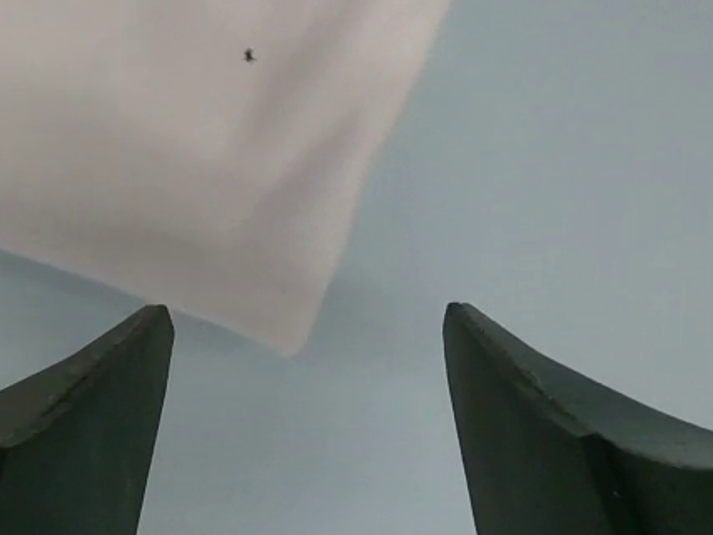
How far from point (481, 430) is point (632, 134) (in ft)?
0.360

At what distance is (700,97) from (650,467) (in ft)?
0.513

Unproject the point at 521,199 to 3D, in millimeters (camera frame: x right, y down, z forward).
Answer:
(48, -20, 194)

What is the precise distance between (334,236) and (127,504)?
0.328ft

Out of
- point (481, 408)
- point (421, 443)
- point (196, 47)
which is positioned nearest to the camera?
point (481, 408)

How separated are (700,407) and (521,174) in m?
0.097

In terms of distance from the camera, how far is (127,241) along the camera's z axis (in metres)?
0.192

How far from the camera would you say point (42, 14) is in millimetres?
166

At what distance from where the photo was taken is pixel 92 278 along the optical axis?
197 millimetres

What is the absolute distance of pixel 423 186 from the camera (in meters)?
0.190

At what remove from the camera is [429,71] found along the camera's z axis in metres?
0.180

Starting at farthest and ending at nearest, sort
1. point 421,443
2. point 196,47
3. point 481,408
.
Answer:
point 421,443
point 196,47
point 481,408

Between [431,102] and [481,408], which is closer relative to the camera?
[481,408]

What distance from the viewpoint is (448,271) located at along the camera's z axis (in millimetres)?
199

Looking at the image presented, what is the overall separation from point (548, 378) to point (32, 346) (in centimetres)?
16.8

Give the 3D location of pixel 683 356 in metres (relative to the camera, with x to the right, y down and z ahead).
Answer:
(0.102, 0.028, 0.212)

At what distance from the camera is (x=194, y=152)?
182 mm

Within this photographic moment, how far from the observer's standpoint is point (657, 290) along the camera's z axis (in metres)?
0.206

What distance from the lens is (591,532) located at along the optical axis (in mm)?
77

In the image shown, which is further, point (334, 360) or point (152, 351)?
point (334, 360)

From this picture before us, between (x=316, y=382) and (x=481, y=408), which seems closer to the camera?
(x=481, y=408)

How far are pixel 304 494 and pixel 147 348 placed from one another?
12.3cm

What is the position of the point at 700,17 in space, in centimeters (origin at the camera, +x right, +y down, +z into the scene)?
(9.4, -6.8, 18.1)
